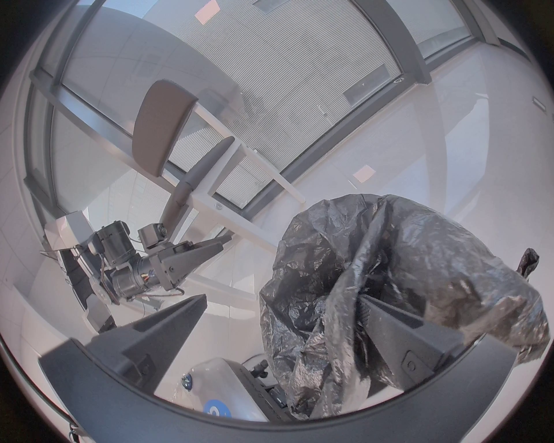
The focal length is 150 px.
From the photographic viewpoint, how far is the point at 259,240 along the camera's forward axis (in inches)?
11.69

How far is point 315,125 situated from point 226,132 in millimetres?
546

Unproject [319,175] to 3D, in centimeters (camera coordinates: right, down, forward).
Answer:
(22.2, -23.1, 72.4)

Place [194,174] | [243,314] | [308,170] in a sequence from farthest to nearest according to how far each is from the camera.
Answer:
[308,170]
[243,314]
[194,174]

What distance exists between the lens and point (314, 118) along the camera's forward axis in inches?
28.06

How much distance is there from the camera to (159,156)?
48.1 centimetres

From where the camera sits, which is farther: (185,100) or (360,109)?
(360,109)

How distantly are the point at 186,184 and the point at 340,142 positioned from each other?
2.646ft

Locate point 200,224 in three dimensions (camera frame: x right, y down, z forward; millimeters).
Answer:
(-141, 7, 265)

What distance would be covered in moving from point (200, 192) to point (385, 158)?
0.609 meters

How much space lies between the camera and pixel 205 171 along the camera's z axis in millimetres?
262

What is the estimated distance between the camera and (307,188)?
2.443 ft

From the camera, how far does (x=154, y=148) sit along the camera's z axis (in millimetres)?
454

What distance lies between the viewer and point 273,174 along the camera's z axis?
598mm

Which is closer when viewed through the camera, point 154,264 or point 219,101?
point 154,264

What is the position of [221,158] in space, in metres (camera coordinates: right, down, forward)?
(-0.134, -0.153, 0.339)

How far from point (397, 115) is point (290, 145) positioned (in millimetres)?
588

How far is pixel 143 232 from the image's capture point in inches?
6.87

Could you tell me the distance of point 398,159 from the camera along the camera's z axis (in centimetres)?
41.0

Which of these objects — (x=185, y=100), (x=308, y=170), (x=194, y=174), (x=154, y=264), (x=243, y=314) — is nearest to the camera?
(x=154, y=264)

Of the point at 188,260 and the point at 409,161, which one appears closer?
the point at 188,260

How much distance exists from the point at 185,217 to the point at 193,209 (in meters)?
0.022

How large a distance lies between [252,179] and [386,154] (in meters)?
0.724
